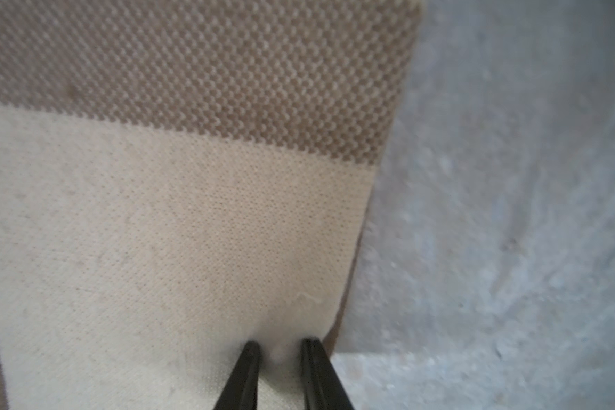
To reach the cloth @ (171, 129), the hand has to go left.
The approach-axis offset between the TCP and the cloth is 0.008 metres.
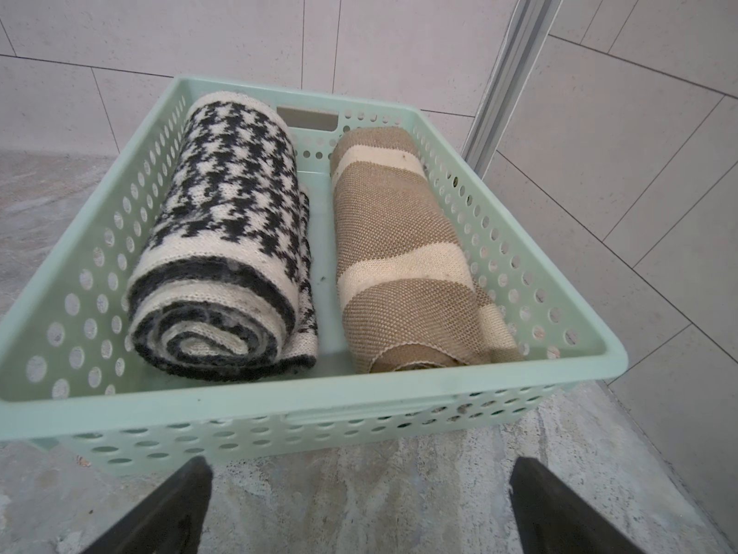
To reach the shallow mint-green perforated plastic basket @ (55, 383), the hand has to go left.
The approach-axis offset between the TCP and the shallow mint-green perforated plastic basket is 0.031 metres.
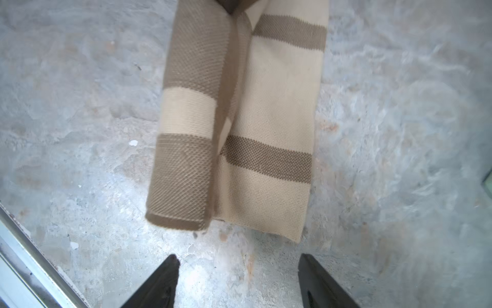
To reach the cloth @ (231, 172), the hand has to go left.
The approach-axis offset between the TCP and the cloth is 0.109 metres.
